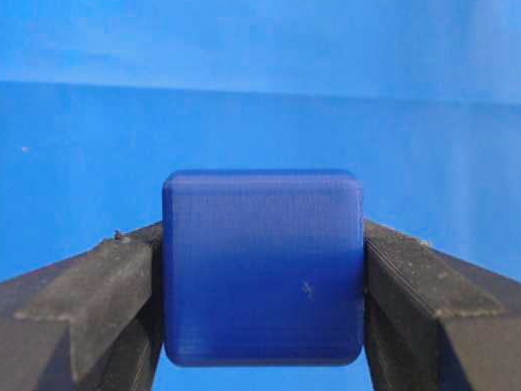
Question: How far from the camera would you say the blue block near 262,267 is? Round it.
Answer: 5 in

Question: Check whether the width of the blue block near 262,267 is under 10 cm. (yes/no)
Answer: Yes

